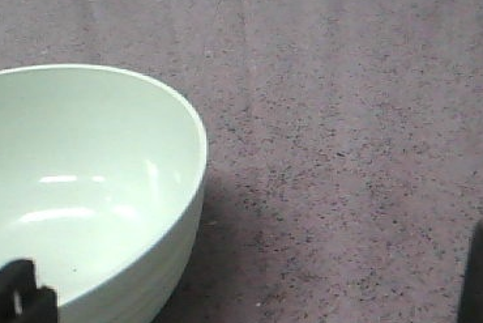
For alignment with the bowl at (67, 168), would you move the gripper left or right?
It's left for the bowl.
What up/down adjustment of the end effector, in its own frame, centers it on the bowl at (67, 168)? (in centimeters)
Move the gripper 9.6 centimetres down.
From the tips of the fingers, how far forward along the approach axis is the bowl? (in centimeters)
26.7 centimetres more.
